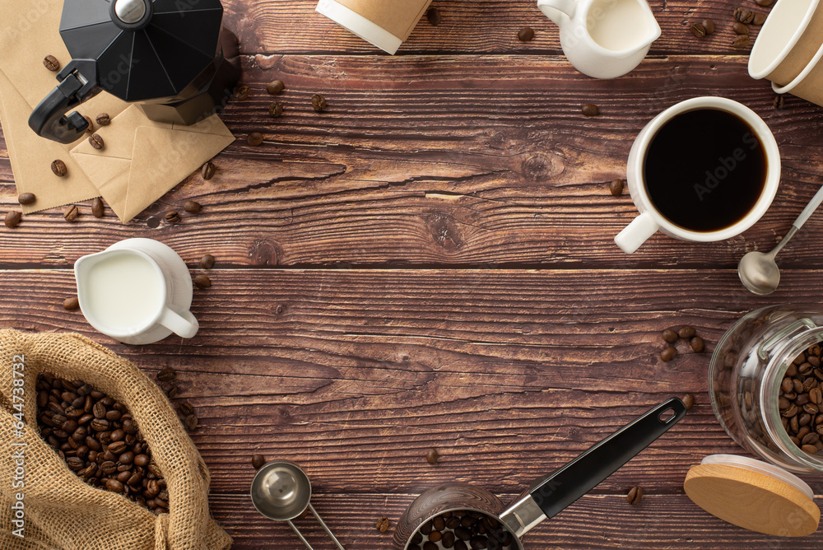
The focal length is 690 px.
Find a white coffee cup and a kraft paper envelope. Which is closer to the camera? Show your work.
White coffee cup: pixel (649, 209), depth ≈ 36.9 cm
Kraft paper envelope: pixel (147, 158), depth ≈ 41.7 cm
Comparison: 36.9 < 41.7
Answer: white coffee cup
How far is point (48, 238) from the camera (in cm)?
42.4
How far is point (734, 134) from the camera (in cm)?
38.1
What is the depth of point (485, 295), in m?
0.422
